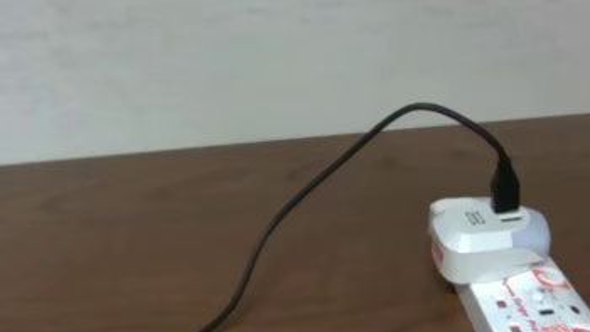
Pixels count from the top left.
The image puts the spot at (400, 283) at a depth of 38.3 cm.
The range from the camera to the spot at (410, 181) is 51.8 cm.
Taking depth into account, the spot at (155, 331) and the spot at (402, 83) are 38.5 cm apart.
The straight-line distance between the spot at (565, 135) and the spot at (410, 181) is 19.1 cm.
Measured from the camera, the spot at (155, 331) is 36.5 cm away.
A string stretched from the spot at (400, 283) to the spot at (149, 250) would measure 21.1 cm.
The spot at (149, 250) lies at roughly 45.7 cm from the camera.
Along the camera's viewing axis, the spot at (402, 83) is 61.3 cm out.
